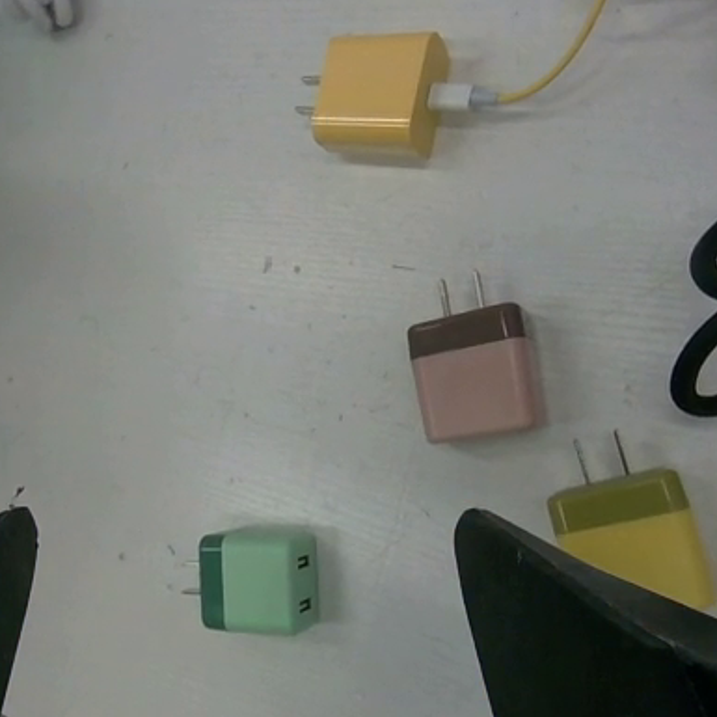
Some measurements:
If the yellow lead started tipping sideways toward the small green charger cube at [261, 580], which side of the yellow lead, left or right as the camera sees it, would need a brace?

left

Suppose the olive-yellow charger and the small green charger cube at [261, 580] swapped positions. From the camera's view, which side of the olive-yellow charger would the small green charger cube at [261, 580] sit on, left or right?

right

A vertical line starts at the photo's centre and slides sideways. To reach a side edge without ever crossing the olive-yellow charger, which way should it slide, right or left?

left

Looking at this photo directly, which side of the picture is the yellow lead on, left or right?

right

